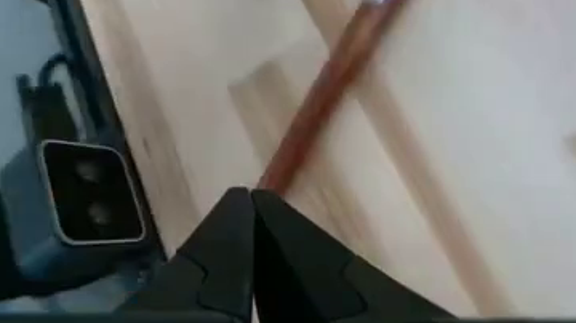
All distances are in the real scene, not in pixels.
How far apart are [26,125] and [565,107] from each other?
0.191 meters

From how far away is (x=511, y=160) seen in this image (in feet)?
0.556

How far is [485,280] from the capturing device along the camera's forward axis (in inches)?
6.66

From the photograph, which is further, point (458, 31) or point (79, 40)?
point (79, 40)

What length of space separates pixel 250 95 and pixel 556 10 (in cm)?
10.5

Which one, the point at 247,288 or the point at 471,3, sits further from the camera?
the point at 471,3

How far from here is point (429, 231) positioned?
0.176m

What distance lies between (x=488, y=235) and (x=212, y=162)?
0.102m

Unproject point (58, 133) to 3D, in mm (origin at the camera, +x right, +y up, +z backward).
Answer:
(-95, 11, -205)

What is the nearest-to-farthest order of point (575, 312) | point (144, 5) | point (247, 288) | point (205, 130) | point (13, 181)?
point (247, 288)
point (575, 312)
point (13, 181)
point (205, 130)
point (144, 5)

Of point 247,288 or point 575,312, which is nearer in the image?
point 247,288

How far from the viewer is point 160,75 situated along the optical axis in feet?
0.745

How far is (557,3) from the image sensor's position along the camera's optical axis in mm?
168

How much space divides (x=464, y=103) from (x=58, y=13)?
0.678 ft

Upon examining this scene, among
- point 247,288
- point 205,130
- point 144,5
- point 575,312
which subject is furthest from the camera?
point 144,5

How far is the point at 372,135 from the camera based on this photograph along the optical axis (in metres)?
0.187

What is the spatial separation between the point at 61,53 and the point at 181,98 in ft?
0.269

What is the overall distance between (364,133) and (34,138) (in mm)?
126

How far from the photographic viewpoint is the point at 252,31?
0.210 metres

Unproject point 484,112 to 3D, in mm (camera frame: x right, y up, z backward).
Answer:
(60, 16, -174)

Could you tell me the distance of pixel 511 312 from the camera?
0.166 meters

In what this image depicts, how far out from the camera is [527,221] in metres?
0.166

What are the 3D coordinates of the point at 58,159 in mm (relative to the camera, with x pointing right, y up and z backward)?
(-87, 1, -188)
